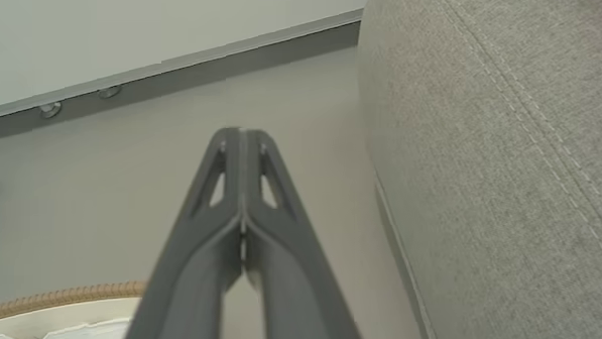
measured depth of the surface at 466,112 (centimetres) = 26.0
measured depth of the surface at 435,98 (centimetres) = 28.2
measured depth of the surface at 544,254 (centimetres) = 21.4
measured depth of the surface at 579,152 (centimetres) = 21.2
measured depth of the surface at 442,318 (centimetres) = 32.1
